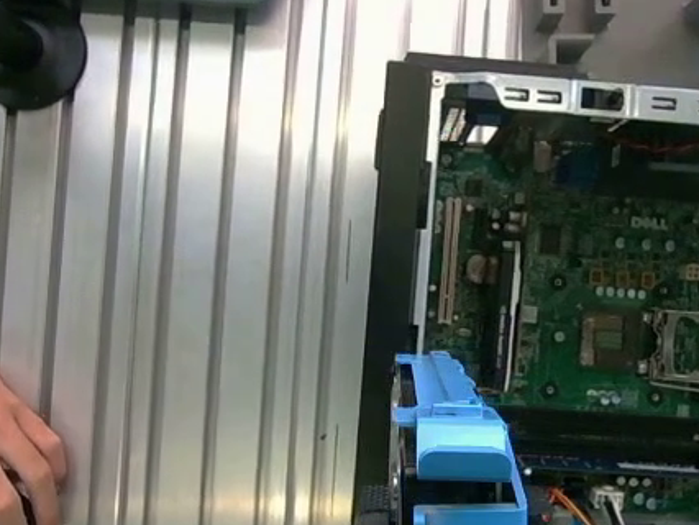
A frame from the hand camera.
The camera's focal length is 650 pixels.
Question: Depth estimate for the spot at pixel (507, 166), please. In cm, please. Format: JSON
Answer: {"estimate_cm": 44.1}

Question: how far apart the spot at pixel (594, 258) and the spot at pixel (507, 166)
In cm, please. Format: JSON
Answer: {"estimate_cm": 8.8}

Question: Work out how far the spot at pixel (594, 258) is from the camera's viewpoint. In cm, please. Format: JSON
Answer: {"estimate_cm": 43.9}

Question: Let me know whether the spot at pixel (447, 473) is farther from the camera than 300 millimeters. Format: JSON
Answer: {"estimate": false}

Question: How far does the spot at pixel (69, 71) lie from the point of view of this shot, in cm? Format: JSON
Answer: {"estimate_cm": 48.3}

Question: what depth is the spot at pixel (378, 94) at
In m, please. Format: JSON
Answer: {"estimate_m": 0.473}

